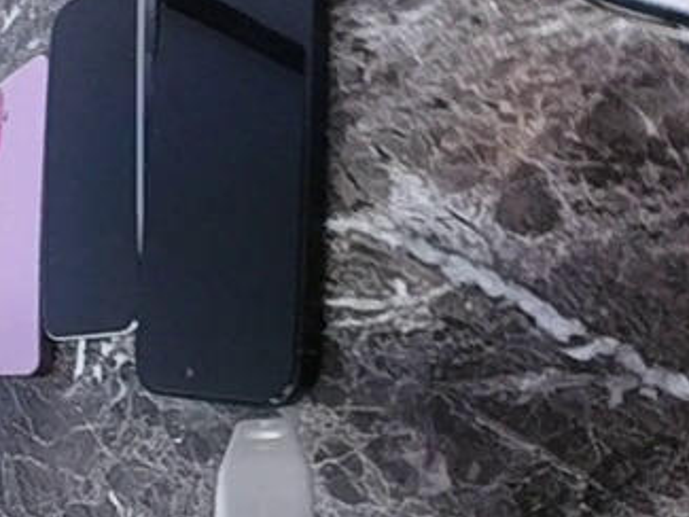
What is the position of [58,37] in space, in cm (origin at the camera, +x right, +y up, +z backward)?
(-12.1, 9.8, -28.7)

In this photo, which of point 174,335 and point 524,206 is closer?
point 524,206

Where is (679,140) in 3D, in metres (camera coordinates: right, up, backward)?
(0.071, 0.025, -0.142)

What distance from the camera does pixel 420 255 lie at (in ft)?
0.588

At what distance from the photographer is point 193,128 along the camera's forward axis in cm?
22.5

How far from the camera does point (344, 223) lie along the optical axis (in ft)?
0.639

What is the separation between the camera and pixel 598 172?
0.500 ft

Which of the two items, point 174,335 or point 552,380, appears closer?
point 552,380

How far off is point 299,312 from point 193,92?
0.086m

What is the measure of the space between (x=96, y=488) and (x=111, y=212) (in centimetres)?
10.4

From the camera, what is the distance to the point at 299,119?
19.8 centimetres

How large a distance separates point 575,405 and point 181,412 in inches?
5.16

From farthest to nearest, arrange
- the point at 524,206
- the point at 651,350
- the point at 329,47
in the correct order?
the point at 329,47 → the point at 524,206 → the point at 651,350

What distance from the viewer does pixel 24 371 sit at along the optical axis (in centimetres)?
28.4

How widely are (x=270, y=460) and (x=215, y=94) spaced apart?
0.523ft

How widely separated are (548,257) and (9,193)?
0.817 feet

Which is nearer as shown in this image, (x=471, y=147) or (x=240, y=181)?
(x=471, y=147)

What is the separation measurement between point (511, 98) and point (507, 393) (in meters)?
0.068

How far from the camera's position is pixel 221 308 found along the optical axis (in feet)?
0.683

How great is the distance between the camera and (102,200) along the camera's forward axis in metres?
0.254

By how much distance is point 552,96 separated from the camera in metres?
0.161

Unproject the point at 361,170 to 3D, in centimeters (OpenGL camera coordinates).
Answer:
(0.5, 2.3, -19.3)

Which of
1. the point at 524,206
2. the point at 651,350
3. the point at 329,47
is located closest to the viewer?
the point at 651,350
